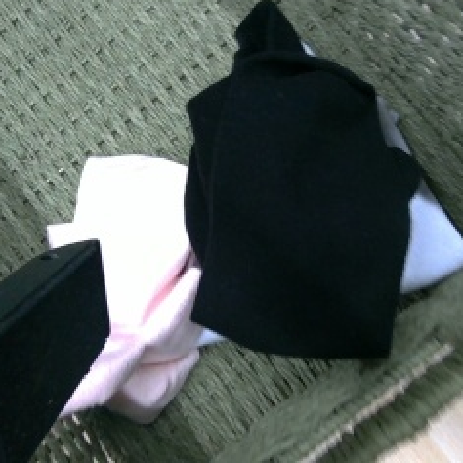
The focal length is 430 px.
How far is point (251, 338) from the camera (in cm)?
17.6
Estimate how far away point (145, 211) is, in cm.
22.3
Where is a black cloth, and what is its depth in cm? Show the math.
Pixel: (301, 186)
Endpoints: (298, 354), (305, 55)
Apparent size = sqrt((305 - 298)^2 + (354 - 55)^2) = 299 px
Actual size ≈ 12.5 cm
Distance = focal length * actual size / apparent size = 430 * 12.5 / 299 = 18.0 cm
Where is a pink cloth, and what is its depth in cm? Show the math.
Pixel: (129, 194)
Endpoints: (115, 156), (138, 421)
Apparent size = sqrt((138 - 115)^2 + (421 - 156)^2) = 266 px
Actual size ≈ 14.0 cm
Distance = focal length * actual size / apparent size = 430 * 14.0 / 266 = 22.6 cm
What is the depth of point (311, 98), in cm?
17.7
